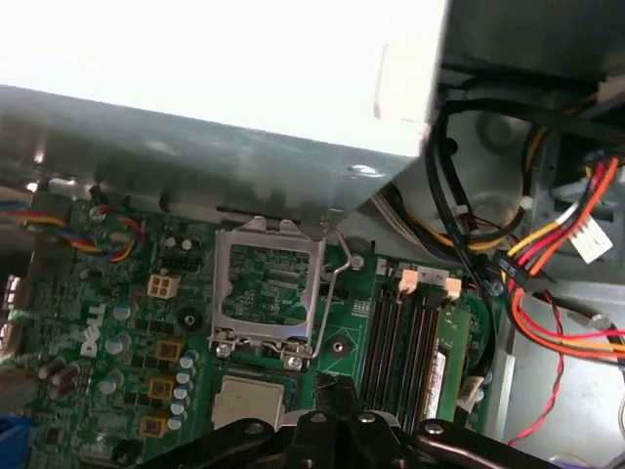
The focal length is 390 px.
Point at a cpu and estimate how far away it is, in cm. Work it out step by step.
Position in the image: (248, 404)
Edge pixels: (214, 402), (281, 402)
Span in pixels = 281 − 214 = 67 px
Real span ≈ 3.3 cm
Distance from the camera = focal length × real span ÷ span in pixels = 390 × 3.3 ÷ 67 = 19.2 cm
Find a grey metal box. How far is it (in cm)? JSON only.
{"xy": [195, 146], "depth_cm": 7.3}
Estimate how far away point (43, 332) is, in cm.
19.0
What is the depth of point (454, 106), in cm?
20.2
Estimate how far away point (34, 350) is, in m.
0.19
